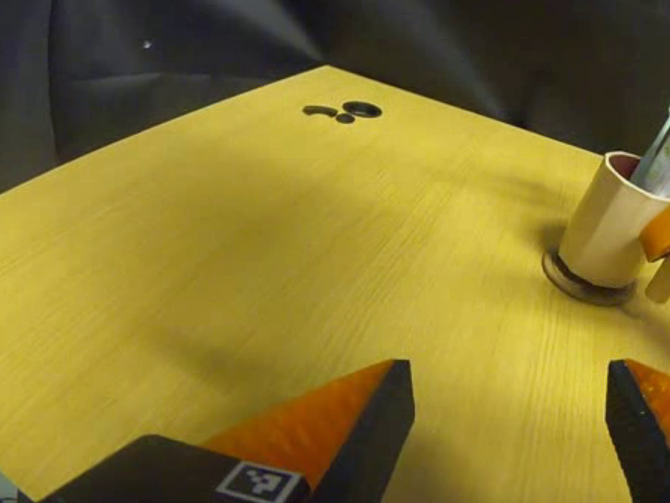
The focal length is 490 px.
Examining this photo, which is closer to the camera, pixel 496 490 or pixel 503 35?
pixel 496 490

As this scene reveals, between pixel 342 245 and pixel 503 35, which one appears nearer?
pixel 342 245

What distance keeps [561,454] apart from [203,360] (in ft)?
0.680

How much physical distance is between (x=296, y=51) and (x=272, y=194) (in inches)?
16.22

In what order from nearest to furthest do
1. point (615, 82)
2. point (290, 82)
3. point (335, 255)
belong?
1. point (335, 255)
2. point (615, 82)
3. point (290, 82)

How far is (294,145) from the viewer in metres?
0.506

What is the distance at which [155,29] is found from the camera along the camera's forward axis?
0.657 metres

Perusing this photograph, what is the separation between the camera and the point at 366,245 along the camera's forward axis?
0.381 metres

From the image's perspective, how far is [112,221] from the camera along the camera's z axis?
355 mm

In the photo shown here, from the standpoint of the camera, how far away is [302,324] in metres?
0.304

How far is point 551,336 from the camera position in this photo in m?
0.311

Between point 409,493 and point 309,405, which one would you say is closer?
point 309,405

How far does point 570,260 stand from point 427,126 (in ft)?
1.078

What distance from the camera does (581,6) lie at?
46.9cm

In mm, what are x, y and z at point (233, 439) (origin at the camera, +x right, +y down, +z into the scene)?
(-32, 58, 121)

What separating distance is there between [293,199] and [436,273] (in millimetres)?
146

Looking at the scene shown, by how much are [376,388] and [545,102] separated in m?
0.607

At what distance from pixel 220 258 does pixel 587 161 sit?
1.691 ft

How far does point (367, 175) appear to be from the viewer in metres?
0.475

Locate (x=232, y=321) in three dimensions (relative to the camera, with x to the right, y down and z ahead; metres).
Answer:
(-0.067, 0.051, 0.297)

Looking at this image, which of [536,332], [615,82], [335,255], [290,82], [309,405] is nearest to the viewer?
[309,405]

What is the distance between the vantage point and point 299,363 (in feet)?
0.911

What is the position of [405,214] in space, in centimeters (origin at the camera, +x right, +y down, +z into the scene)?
(6.3, -3.8, 42.5)
